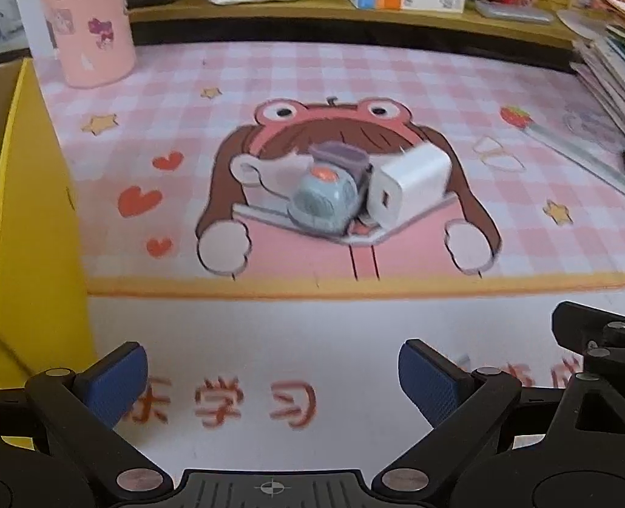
**Question:** camera to the white charger block at (406, 186) distance pls
A) 564 millimeters B) 271 millimeters C) 131 millimeters D) 1170 millimeters
**Answer:** B) 271 millimeters

**Question:** Give me the range from the camera to the grey toy train at (323, 195).
A) 270 millimeters B) 59 millimeters C) 126 millimeters D) 28 millimeters
**Answer:** A) 270 millimeters

**Question:** Is pixel (344, 177) more in the foreground than the pink cylinder tin at (85, 8)?
A) No B) Yes
**Answer:** B) Yes

**Question:** Find the distance between the pink checked desk mat at (335, 85) and the camera.
A) 1173 millimeters B) 1936 millimeters C) 710 millimeters D) 430 millimeters
**Answer:** D) 430 millimeters

**Question:** Depth of the yellow cardboard box at (35, 208) from the viewer?
A) 115 millimeters B) 467 millimeters C) 183 millimeters D) 292 millimeters
**Answer:** C) 183 millimeters

**Question:** Please report the distance between the lens and pixel (228, 386).
A) 224 millimeters B) 156 millimeters C) 108 millimeters
**Answer:** A) 224 millimeters

